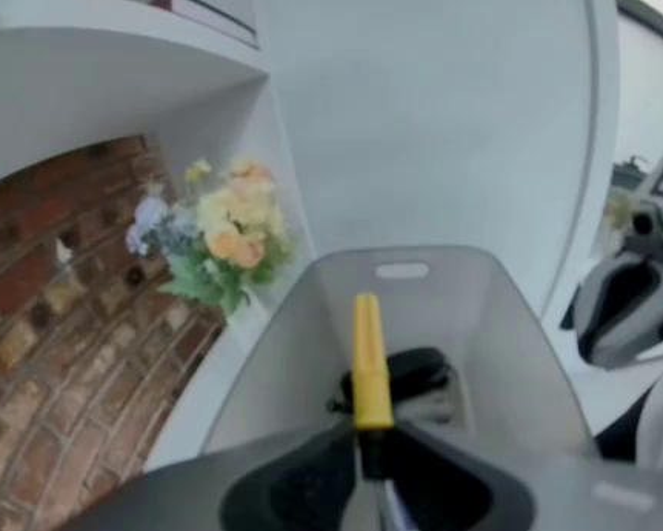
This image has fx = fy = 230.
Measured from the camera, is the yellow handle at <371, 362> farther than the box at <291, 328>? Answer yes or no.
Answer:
No.
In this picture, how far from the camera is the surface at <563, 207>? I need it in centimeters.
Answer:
49.8 centimeters.
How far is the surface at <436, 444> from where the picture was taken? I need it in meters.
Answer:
0.058 meters.
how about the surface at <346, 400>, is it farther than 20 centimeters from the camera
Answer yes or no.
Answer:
Yes.
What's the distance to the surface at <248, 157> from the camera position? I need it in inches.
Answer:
14.2 inches.
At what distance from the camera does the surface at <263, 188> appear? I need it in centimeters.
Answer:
33.8 centimeters.
